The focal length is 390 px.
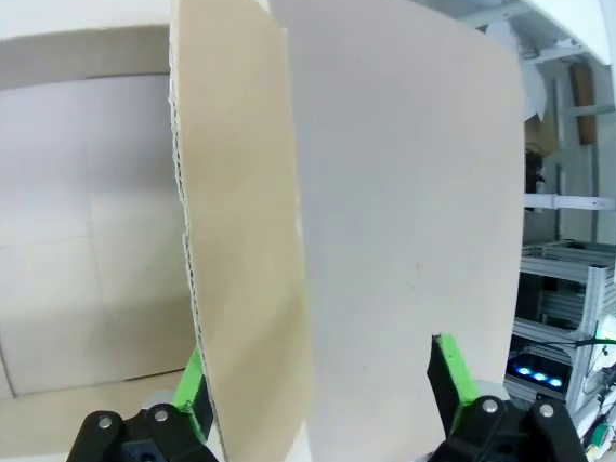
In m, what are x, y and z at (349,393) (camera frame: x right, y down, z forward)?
(0.044, 0.175, 0.395)

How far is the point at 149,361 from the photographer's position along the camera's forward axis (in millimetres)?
295

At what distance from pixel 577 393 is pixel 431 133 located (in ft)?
4.407

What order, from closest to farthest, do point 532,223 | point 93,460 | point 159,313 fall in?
1. point 93,460
2. point 159,313
3. point 532,223

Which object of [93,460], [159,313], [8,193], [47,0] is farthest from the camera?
[159,313]

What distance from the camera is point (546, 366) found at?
1.676 m

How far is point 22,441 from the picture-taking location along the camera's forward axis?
18.7 centimetres

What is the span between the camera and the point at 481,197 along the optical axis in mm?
464

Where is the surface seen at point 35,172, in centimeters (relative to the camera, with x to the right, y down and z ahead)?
(-20.5, -4.5, 24.2)

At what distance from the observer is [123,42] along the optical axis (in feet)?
0.665

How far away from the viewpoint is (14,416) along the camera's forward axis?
21.7 cm

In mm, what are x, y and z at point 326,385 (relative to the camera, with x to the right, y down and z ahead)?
(19, 159, 380)

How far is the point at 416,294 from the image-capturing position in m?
0.425

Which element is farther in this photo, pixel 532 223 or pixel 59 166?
pixel 532 223

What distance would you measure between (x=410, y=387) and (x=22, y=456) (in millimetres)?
411

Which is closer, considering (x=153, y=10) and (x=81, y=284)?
(x=153, y=10)

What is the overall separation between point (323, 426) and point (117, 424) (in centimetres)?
33.7

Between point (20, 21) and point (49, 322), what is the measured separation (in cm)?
21.9

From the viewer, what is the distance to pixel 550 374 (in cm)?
163.2

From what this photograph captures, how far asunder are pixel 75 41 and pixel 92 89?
0.269ft

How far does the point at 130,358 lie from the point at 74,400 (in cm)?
6.1

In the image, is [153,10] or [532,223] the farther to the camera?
[532,223]

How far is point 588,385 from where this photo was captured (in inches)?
45.64
